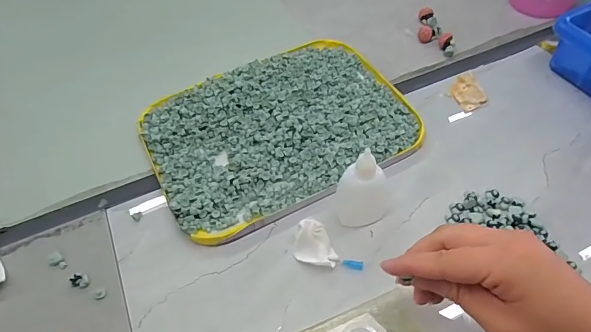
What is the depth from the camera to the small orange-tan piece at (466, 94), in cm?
46.7
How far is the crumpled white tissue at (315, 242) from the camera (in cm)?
35.5
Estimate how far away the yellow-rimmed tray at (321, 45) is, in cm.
43.9
